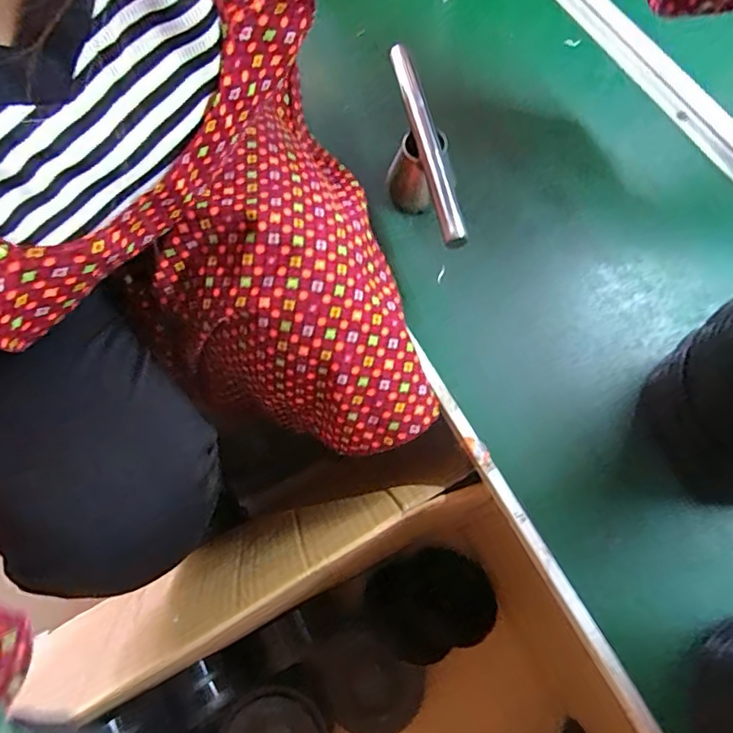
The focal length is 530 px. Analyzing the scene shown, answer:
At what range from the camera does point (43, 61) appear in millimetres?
228

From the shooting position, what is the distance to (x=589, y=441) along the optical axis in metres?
0.416

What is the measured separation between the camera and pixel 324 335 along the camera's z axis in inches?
14.68

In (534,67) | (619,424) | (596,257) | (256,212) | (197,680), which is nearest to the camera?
(256,212)

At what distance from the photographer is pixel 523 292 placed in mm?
456

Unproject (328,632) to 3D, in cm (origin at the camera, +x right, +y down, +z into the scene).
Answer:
(-4.6, 32.8, 65.5)

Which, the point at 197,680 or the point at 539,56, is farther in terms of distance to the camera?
the point at 197,680

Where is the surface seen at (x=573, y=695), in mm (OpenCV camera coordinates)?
(254, 403, 652)

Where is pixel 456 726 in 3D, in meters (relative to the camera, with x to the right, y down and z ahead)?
(0.117, 0.471, 0.696)

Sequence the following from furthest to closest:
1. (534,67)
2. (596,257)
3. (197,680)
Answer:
(197,680), (534,67), (596,257)

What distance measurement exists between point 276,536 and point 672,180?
502 millimetres

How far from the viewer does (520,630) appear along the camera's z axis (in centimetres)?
70.4

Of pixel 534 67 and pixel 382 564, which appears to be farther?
pixel 382 564

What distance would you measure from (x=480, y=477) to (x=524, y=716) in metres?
0.454

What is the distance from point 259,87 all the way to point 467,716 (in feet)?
2.483

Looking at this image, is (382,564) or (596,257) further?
(382,564)

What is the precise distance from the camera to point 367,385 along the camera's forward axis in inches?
15.37

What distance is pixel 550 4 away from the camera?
0.568 metres

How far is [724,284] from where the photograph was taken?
0.444m

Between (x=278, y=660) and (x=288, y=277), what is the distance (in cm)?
49.6

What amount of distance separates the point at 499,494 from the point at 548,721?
45.1cm

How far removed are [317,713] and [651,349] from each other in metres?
0.529

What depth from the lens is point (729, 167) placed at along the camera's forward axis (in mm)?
482
